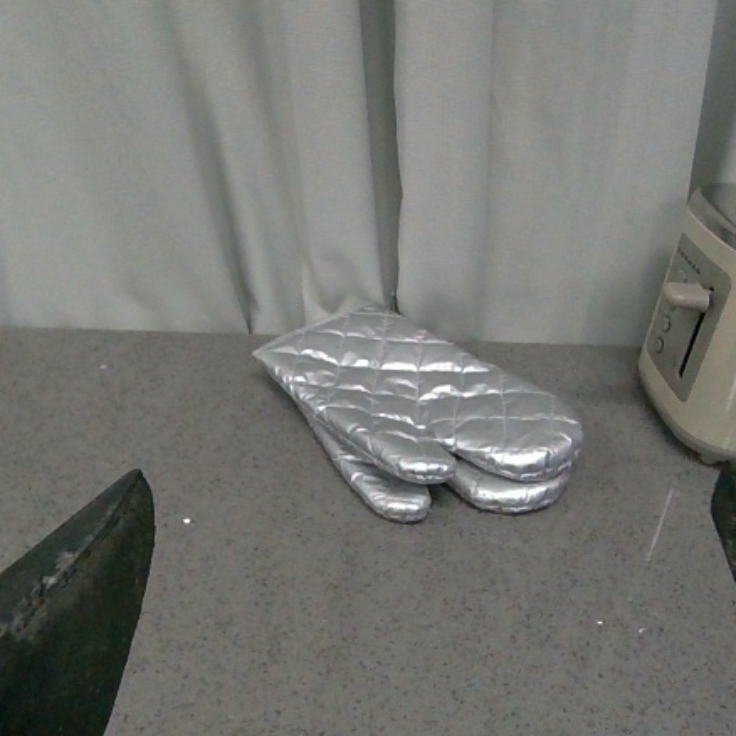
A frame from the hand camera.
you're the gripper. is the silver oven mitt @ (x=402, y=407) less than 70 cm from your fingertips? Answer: Yes.
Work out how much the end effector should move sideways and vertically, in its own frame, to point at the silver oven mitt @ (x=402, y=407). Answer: 2.2 cm to the right, 23.2 cm down.
